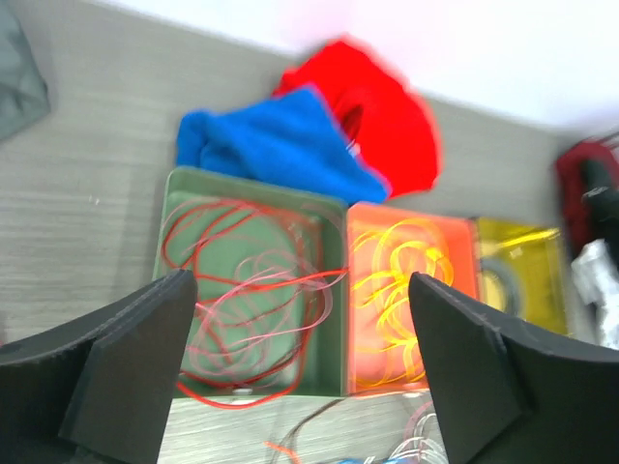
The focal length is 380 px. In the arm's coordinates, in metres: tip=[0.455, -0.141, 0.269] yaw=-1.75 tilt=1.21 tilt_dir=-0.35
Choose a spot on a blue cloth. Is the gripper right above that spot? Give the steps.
Blue cloth: at (284, 140)
Where the gripper would land: (197, 321)
Gap right in the picture ≈ 0.068 m
Gap up in the picture ≈ 0.190 m
Picture right, in the arm's axes = (cos(yaw), sin(yaw)) = (cos(-1.75), sin(-1.75)) = (-0.178, -0.984)
Picture up, in the arm's axes = (-sin(yaw), cos(yaw)) = (0.984, -0.178)
Move = gap right × picture right + gap up × picture up = 0.068 × (-0.178, -0.984) + 0.190 × (0.984, -0.178) = (0.175, -0.101) m
New position = tip + move = (0.455, -0.141) + (0.175, -0.101) = (0.630, -0.242) m
Distance to move = √(0.175² + (-0.101)²) = 0.202 m
Lined up (within 0.02 m)? 0.202 ≥ 0.02, so no
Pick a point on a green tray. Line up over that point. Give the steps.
Green tray: at (323, 379)
Where the gripper would land: (197, 321)
Gap right in the picture ≈ 0.130 m
Gap up in the picture ≈ -0.056 m
Picture right, in the arm's axes = (cos(yaw), sin(yaw)) = (cos(-1.75), sin(-1.75)) = (-0.178, -0.984)
Picture up, in the arm's axes = (-sin(yaw), cos(yaw)) = (0.984, -0.178)
Move = gap right × picture right + gap up × picture up = 0.130 × (-0.178, -0.984) + (-0.056) × (0.984, -0.178) = (-0.078, -0.118) m
New position = tip + move = (0.455, -0.141) + (-0.078, -0.118) = (0.377, -0.259) m
Distance to move = √((-0.078)² + (-0.118)²) = 0.141 m
Lined up before the move (within 0.02 m)? 0.141 ≥ 0.02, so no
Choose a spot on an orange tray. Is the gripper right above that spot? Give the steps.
Orange tray: at (394, 244)
Where the gripper would land: (197, 321)
Gap right in the picture ≈ 0.238 m
Gap up in the picture ≈ 0.105 m
Picture right, in the arm's axes = (cos(yaw), sin(yaw)) = (cos(-1.75), sin(-1.75)) = (-0.178, -0.984)
Picture up, in the arm's axes = (-sin(yaw), cos(yaw)) = (0.984, -0.178)
Move = gap right × picture right + gap up × picture up = 0.238 × (-0.178, -0.984) + 0.105 × (0.984, -0.178) = (0.061, -0.253) m
New position = tip + move = (0.455, -0.141) + (0.061, -0.253) = (0.516, -0.394) m
Distance to move = √(0.061² + (-0.253)²) = 0.260 m
Lined up (within 0.02 m)? 0.260 ≥ 0.02, so no
